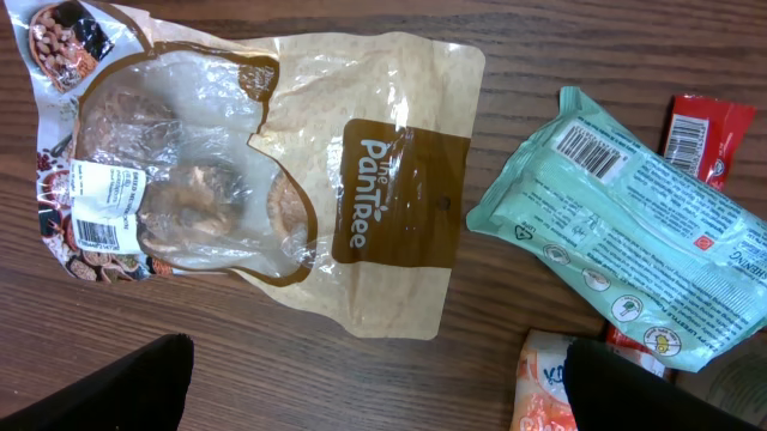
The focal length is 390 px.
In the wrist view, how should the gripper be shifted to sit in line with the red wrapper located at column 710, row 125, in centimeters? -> 15 to the right and 3 up
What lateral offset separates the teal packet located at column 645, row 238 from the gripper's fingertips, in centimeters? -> 11 to the right
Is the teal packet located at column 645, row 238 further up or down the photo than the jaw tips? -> up
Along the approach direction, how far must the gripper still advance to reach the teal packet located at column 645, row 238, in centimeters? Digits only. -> 8
